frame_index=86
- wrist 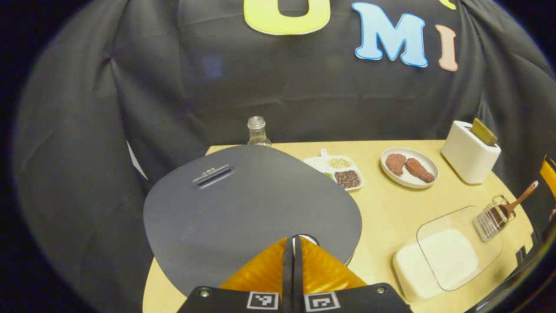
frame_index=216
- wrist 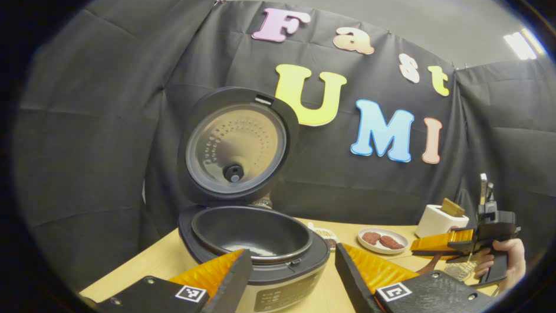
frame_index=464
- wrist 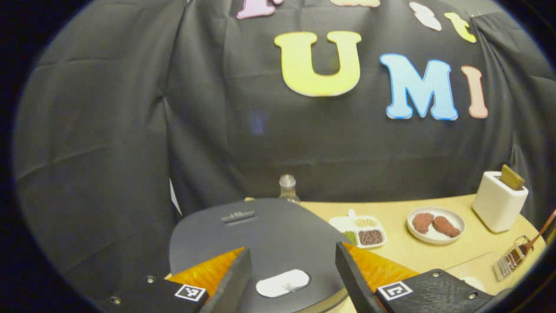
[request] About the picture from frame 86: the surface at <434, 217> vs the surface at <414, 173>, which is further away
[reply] surface at <414, 173>
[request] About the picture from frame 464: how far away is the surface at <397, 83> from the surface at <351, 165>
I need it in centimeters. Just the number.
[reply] 44.0
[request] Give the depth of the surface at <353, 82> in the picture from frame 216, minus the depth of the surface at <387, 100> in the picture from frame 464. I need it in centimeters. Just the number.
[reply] 22.8
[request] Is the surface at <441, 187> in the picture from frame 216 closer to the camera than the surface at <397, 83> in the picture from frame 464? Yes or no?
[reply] no
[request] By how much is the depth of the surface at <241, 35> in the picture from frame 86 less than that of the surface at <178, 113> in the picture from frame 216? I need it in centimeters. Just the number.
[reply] 25.5
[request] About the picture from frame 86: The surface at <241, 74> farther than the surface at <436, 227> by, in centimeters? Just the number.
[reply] 28.5
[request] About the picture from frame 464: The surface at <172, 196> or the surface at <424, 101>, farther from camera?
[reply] surface at <172, 196>
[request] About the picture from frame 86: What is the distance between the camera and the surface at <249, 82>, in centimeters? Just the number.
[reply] 61.5
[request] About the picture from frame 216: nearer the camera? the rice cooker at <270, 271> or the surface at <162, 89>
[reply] rice cooker at <270, 271>
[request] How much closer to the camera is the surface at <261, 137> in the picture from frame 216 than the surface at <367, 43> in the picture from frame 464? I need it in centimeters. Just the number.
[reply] 19.3
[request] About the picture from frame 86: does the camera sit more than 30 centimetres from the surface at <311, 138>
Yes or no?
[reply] yes
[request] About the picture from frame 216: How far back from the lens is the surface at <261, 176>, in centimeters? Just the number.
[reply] 44.4
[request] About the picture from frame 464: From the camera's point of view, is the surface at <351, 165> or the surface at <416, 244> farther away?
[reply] surface at <351, 165>
